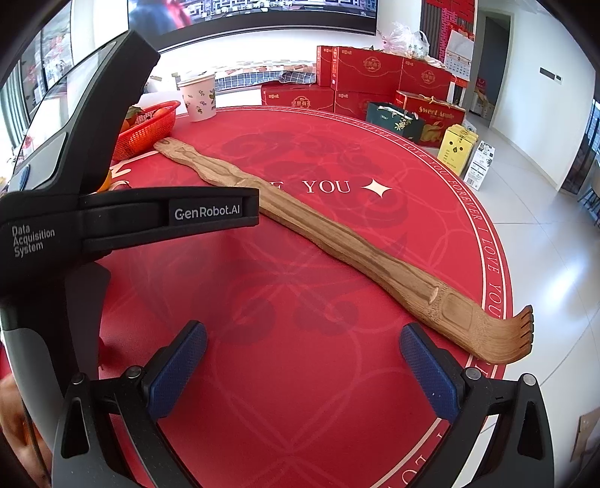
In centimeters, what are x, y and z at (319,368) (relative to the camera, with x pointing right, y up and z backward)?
(0.8, -5.4, -10.2)

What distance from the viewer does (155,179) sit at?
8.34 inches

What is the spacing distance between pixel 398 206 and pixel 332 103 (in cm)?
127.7

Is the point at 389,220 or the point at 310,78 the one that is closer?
the point at 389,220

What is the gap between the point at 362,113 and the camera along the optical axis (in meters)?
1.153

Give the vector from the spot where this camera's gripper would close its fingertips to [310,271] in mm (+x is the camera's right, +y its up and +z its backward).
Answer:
(4, 28, -8)

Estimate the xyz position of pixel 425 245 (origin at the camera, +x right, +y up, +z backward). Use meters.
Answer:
(0.090, 0.008, -0.151)

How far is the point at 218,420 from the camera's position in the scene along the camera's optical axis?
0.274ft

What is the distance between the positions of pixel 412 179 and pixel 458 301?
141 mm

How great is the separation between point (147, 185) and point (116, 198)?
19.3 centimetres

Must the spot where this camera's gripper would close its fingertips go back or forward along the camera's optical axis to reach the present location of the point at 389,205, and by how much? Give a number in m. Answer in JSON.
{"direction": "forward", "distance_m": 0.048}

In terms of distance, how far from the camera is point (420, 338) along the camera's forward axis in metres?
0.089

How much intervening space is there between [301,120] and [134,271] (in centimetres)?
29.8

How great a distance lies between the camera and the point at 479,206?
186 millimetres

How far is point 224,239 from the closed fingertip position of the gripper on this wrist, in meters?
0.077

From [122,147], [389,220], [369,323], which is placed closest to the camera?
[369,323]

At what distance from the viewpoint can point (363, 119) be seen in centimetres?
118.4

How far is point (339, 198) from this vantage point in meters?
0.181

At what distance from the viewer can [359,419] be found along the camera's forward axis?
85mm

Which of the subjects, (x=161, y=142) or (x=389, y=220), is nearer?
(x=389, y=220)

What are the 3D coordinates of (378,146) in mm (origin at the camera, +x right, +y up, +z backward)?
(94, 136, -252)

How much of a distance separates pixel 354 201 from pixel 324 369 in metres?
0.130

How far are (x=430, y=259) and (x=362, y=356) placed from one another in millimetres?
85

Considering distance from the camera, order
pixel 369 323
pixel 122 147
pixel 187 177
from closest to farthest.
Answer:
1. pixel 369 323
2. pixel 187 177
3. pixel 122 147

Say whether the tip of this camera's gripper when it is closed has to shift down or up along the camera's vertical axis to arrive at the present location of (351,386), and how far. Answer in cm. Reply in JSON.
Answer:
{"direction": "down", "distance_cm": 2.5}

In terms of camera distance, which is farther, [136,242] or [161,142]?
[161,142]

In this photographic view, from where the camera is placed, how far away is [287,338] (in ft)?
0.367
